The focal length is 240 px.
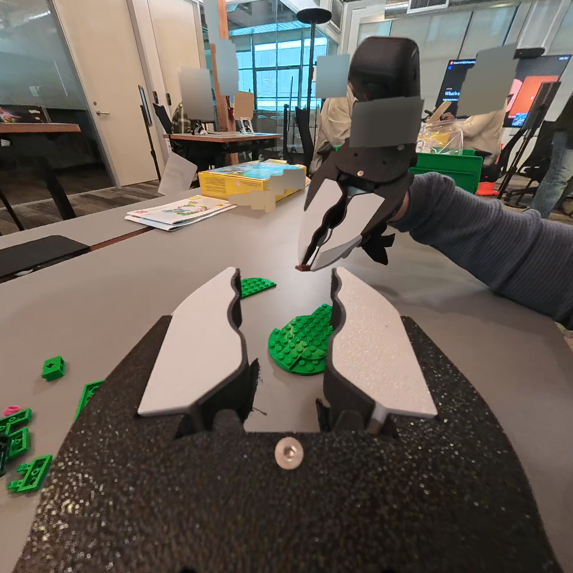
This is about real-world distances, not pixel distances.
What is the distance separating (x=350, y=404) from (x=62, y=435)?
19.2 centimetres

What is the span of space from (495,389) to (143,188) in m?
4.42

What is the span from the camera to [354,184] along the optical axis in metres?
0.24

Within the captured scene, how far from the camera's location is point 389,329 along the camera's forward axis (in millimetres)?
86

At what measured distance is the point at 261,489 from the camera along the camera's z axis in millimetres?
45

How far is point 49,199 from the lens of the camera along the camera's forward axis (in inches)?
116.98

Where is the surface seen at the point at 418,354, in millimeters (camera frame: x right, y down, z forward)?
(42, 22, 77)

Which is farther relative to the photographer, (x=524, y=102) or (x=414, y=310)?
(x=524, y=102)

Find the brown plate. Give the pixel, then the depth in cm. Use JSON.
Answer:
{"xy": [303, 268], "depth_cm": 22.8}

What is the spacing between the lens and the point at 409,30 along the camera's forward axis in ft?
16.25

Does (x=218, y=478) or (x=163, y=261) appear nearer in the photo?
(x=218, y=478)

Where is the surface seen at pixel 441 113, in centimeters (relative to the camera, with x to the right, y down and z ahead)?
(120.0, -133.7, 186.1)

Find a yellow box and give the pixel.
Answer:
(251,182)

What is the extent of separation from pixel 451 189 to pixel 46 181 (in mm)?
2147

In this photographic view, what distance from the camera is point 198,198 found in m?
0.61

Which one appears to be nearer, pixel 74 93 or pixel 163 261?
pixel 163 261

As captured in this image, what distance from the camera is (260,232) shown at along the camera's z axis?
450mm

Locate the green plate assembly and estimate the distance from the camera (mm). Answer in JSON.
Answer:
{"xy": [302, 342], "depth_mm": 215}

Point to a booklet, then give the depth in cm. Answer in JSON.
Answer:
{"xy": [180, 212], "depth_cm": 50.8}

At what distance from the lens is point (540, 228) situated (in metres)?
0.26

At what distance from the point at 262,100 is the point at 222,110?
229.1 cm
